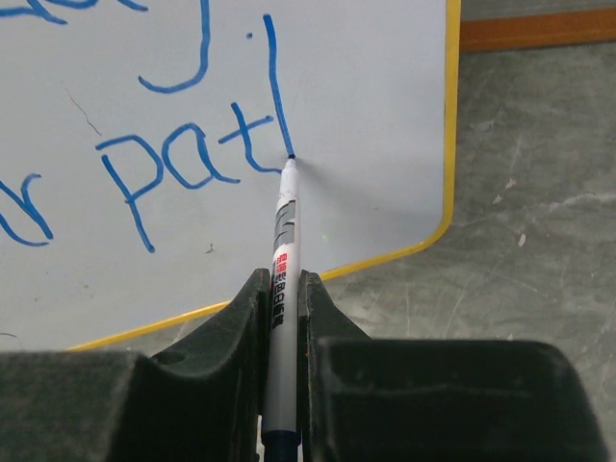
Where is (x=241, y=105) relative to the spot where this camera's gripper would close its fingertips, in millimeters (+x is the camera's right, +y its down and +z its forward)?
(-22, -71, 25)

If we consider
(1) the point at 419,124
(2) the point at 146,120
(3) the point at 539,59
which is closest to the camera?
(2) the point at 146,120

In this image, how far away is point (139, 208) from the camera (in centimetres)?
20.0

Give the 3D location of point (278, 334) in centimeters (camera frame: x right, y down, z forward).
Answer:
(-0.8, 2.8, 11.5)

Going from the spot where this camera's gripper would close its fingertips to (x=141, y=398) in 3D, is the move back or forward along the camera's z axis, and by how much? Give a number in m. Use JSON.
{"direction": "back", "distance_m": 0.108}

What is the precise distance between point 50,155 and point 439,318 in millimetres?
238

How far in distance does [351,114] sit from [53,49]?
0.12 metres

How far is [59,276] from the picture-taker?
8.62 inches

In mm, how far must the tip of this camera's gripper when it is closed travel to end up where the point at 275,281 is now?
13

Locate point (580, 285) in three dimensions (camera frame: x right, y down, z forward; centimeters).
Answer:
(18.1, 3.6, 27.6)

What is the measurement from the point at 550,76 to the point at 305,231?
21.9 cm

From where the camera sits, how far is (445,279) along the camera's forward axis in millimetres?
281

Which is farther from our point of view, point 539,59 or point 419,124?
point 539,59

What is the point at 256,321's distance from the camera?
0.338ft

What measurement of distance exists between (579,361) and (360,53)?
24.2 cm

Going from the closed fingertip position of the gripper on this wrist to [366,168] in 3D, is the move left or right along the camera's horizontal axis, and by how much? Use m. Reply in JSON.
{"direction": "right", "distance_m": 0.035}

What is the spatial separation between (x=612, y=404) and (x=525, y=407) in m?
0.31

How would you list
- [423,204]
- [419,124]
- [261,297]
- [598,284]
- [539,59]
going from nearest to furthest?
1. [261,297]
2. [419,124]
3. [423,204]
4. [598,284]
5. [539,59]

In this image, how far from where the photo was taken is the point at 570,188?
0.937ft

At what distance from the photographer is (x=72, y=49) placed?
0.15 m

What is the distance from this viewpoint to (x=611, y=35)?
28.4cm

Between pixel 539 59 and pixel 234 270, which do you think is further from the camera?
pixel 539 59

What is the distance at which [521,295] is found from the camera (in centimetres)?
27.7

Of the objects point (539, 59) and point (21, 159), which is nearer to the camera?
point (21, 159)

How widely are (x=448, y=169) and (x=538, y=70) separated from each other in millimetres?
151

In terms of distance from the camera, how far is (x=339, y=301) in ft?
0.92

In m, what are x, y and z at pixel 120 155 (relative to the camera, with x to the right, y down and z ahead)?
(-0.081, -0.033, 0.180)
